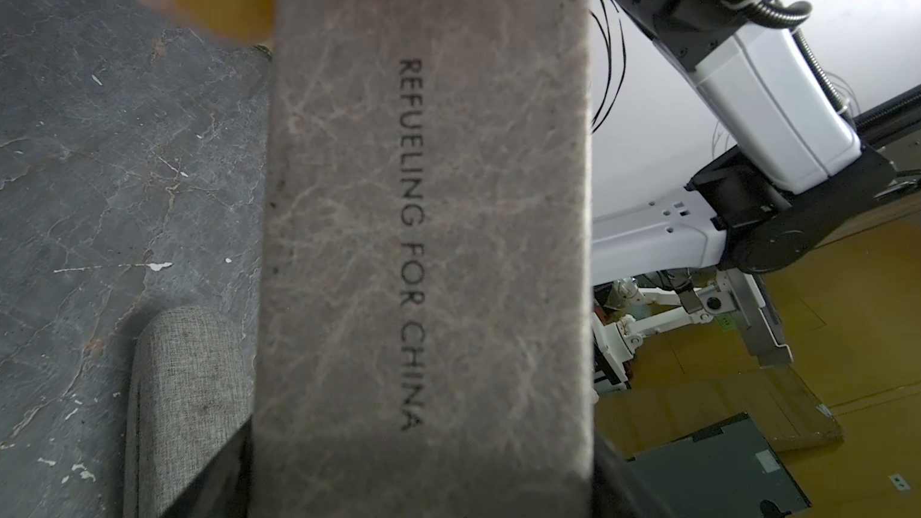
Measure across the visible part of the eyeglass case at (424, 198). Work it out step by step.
Real size ≈ 6.2 cm
Edges: (265, 200), (589, 196)
Apparent size = √((589 − 265)² + (200 − 196)²) = 324 px
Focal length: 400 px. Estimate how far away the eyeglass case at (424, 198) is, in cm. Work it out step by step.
Depth = focal length × real size / apparent size = 400 × 6.2 / 324 = 7.7 cm
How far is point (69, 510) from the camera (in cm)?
19.2
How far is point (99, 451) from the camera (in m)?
0.21
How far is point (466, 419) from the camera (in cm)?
7.3
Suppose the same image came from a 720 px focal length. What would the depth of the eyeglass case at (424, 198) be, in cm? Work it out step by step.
Depth = focal length × real size / apparent size = 720 × 6.2 / 324 = 13.8 cm
